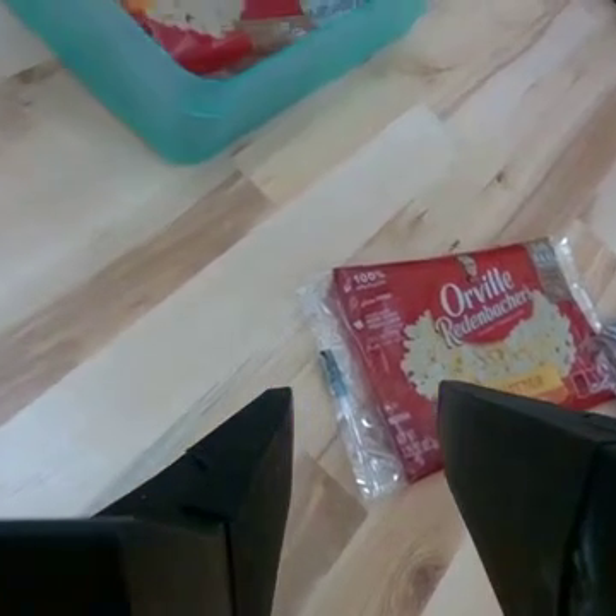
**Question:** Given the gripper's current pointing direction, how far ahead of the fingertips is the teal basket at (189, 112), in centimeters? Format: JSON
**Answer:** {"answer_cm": 16.2}

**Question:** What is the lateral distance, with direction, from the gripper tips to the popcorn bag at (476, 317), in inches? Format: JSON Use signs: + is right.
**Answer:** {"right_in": 3.0}

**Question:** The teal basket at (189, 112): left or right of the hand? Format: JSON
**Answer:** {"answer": "left"}

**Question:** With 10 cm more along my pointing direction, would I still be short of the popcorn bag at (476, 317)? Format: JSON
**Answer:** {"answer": true}

